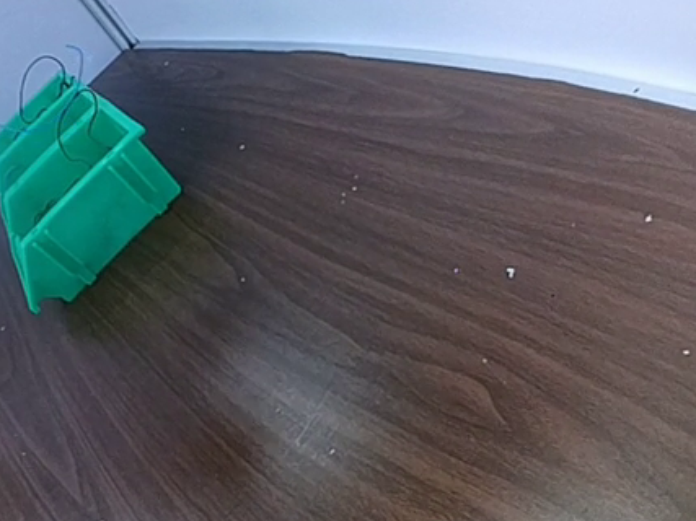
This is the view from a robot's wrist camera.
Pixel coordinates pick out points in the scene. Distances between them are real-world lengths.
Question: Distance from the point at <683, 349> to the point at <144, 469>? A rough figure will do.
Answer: 31 centimetres

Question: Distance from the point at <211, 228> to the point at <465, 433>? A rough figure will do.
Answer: 26 centimetres

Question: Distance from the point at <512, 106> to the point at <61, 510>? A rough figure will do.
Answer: 42 centimetres

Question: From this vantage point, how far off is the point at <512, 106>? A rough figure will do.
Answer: 37 centimetres

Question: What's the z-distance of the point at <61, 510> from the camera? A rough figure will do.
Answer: 32 centimetres

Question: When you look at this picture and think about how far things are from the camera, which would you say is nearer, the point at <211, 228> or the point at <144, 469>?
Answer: the point at <144, 469>

